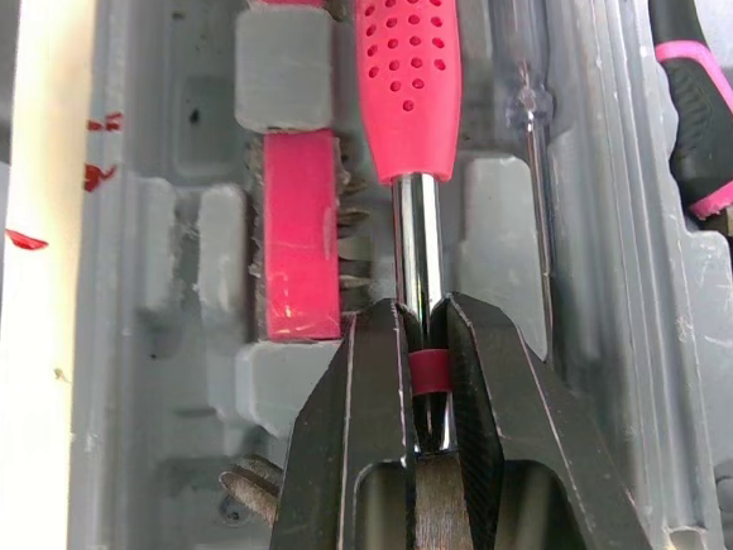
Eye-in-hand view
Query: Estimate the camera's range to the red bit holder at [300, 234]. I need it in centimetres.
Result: I'd say 11.0cm.
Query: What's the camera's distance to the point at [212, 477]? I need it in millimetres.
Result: 110mm from the camera.
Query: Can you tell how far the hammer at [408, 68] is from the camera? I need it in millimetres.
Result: 101mm.
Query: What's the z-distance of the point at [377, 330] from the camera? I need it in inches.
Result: Estimated at 3.3in.
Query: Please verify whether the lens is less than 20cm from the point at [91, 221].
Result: Yes
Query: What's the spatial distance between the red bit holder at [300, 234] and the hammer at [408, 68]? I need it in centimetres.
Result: Looks like 4.1cm.
